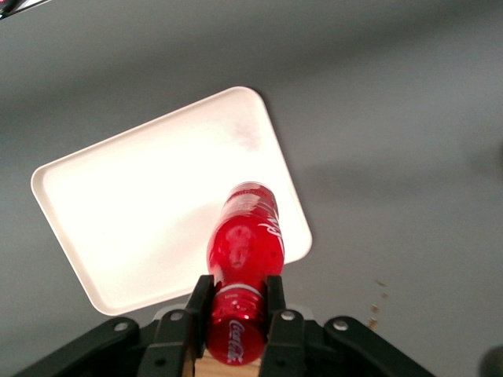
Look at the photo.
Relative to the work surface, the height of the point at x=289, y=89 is 0 mm.
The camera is 434 mm above the work surface.
